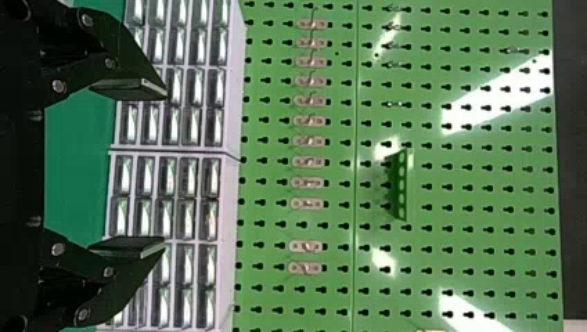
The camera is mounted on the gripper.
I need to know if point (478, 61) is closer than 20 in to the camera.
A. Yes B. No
B
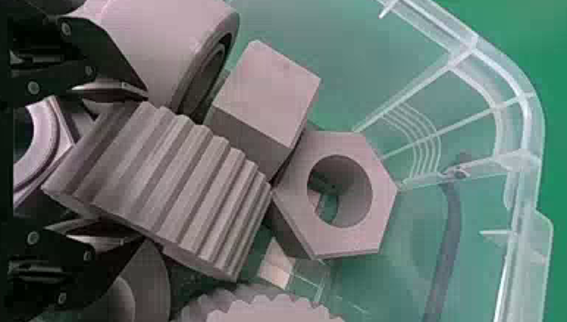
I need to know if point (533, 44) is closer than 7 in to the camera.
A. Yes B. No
B
